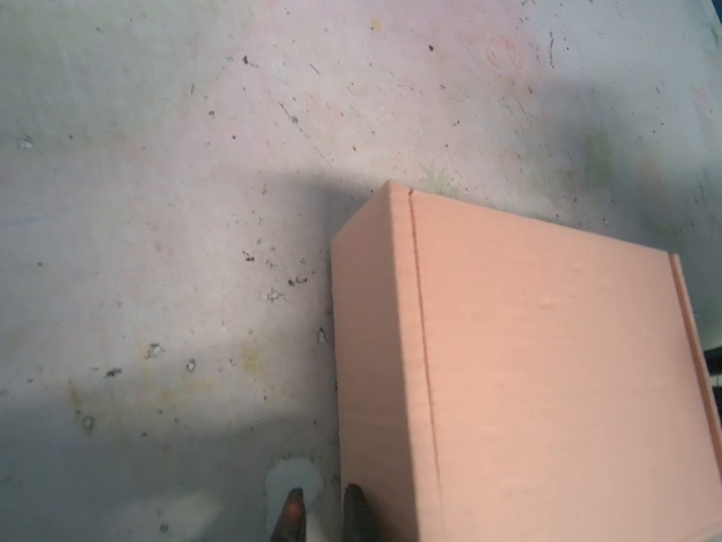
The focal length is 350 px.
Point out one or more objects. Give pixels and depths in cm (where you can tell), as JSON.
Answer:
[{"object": "lid", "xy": [537, 381], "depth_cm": 11.2}, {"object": "box wall", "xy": [377, 365]}]

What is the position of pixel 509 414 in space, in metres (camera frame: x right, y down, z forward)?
(0.042, 0.039, 0.102)

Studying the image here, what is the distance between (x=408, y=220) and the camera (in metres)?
0.102

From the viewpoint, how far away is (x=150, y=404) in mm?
89

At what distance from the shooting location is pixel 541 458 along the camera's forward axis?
104 millimetres

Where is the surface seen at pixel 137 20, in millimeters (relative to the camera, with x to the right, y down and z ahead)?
(-78, -80, 118)

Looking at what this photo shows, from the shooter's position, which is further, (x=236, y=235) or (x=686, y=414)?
(x=686, y=414)

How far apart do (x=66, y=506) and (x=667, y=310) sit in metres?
0.227

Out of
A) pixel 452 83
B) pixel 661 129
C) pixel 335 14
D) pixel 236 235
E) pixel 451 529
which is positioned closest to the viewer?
pixel 451 529

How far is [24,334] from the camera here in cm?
8.0

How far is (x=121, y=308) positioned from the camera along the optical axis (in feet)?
0.302

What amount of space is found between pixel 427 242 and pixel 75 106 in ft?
0.372

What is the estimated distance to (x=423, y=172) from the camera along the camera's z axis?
16.8 cm

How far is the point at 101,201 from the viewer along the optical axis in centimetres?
9.7

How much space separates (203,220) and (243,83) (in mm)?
56

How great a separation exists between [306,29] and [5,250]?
0.135m

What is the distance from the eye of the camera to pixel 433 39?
0.198 meters

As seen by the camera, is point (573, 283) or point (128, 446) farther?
point (573, 283)
